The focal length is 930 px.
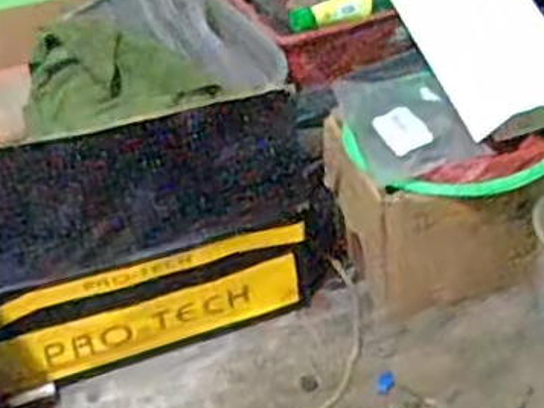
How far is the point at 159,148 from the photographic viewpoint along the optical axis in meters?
1.125

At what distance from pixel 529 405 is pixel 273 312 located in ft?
1.116

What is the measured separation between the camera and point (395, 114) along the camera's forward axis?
108.6 centimetres

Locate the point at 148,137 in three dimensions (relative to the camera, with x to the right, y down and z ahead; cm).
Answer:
(-14.7, -7.9, 111.9)

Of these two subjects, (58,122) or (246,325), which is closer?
(58,122)

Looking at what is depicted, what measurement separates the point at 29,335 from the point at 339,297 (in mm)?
381

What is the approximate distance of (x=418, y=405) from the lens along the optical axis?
106.0 centimetres

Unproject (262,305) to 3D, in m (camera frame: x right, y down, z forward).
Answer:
(-0.011, 0.127, 1.169)

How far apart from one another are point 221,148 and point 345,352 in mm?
294

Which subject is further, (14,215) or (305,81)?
(305,81)

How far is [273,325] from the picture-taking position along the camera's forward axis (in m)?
1.170

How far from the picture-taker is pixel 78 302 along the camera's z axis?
1.097 m

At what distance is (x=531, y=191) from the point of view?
3.534 ft

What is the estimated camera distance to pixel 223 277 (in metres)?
1.161

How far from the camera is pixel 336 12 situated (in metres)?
1.182

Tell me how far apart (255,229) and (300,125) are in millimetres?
144

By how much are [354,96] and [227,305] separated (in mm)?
311

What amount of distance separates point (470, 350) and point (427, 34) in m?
0.395

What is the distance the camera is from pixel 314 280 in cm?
119.7

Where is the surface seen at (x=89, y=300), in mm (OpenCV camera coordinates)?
(-213, 113, 1106)
